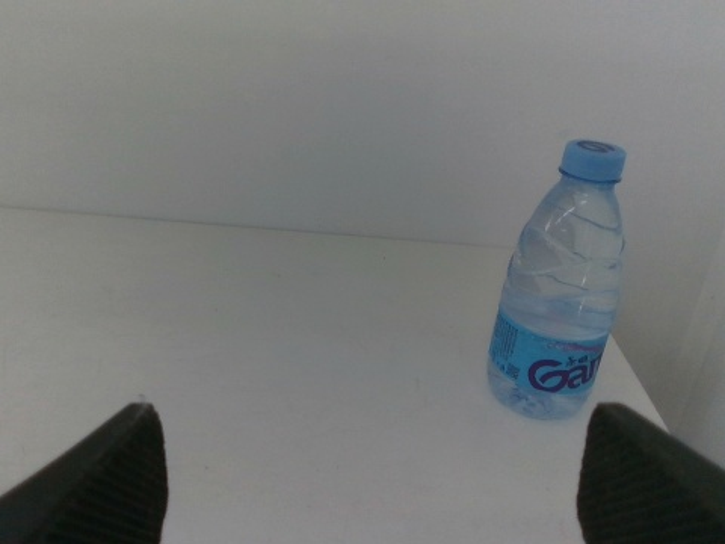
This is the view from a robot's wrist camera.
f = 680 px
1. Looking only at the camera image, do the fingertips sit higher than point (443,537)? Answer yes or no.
Yes
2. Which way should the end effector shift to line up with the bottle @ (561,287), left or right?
Right
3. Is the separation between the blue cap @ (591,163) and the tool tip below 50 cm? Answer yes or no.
Yes
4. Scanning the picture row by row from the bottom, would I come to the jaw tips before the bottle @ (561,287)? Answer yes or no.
Yes
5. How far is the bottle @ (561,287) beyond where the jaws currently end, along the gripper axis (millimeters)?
248 mm
